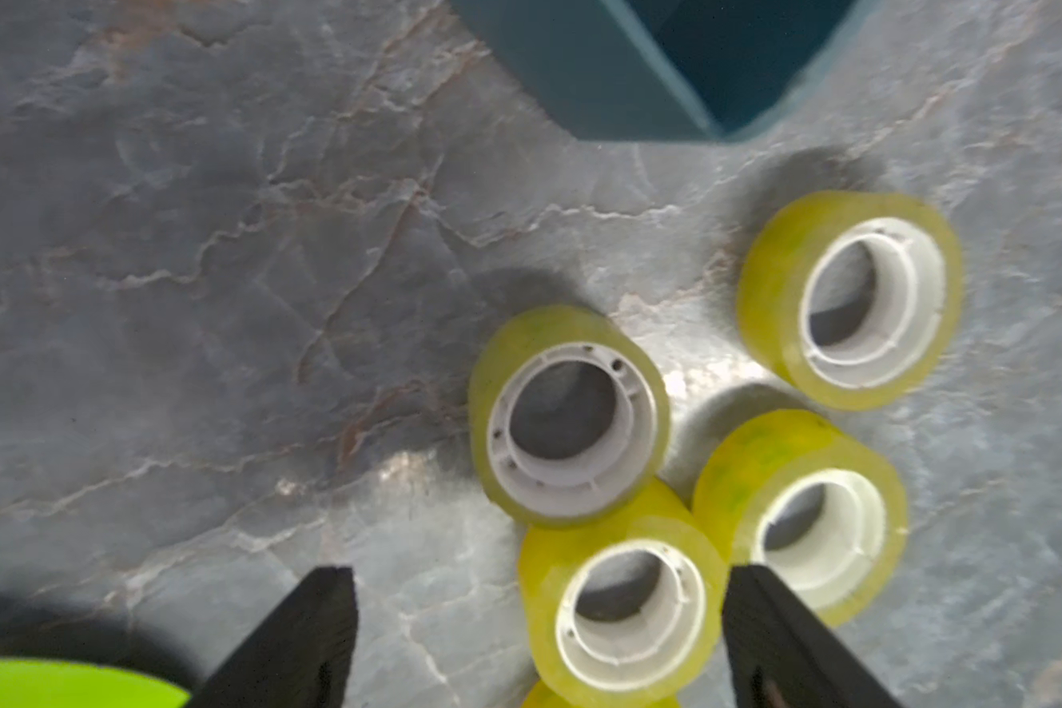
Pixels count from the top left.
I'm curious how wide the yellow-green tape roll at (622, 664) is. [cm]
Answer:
Best guess: 5 cm.
